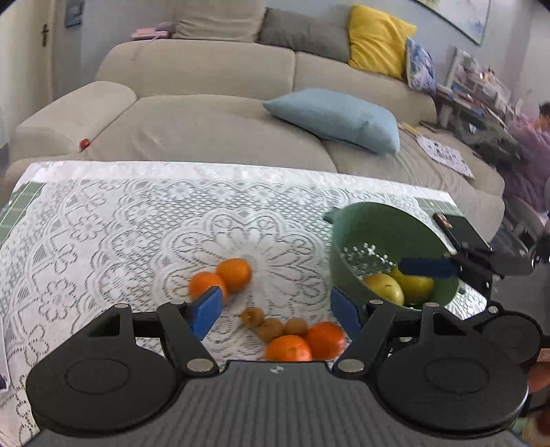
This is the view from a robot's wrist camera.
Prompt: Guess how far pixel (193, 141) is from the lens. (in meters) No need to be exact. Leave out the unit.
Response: 0.60

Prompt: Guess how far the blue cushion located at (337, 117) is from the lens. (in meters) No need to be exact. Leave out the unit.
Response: 0.72

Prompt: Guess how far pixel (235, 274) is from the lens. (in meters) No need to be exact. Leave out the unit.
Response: 0.29

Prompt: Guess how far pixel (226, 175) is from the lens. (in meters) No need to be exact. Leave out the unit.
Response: 0.50

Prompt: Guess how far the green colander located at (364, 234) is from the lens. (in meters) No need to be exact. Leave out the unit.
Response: 0.40

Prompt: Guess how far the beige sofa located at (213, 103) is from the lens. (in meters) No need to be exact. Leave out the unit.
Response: 0.85

